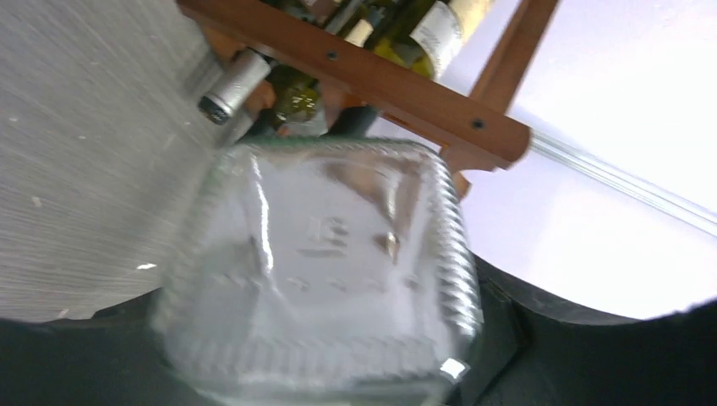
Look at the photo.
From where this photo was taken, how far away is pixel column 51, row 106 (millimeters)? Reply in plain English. Its depth is about 218 mm.
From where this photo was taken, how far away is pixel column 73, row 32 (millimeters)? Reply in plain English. Its depth is about 208 mm.
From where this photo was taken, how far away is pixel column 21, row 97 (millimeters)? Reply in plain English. Its depth is about 200 mm.
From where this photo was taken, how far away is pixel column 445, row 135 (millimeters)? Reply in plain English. Its depth is about 248 mm.
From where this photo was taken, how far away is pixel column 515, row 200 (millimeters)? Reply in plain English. Its depth is about 766 mm.
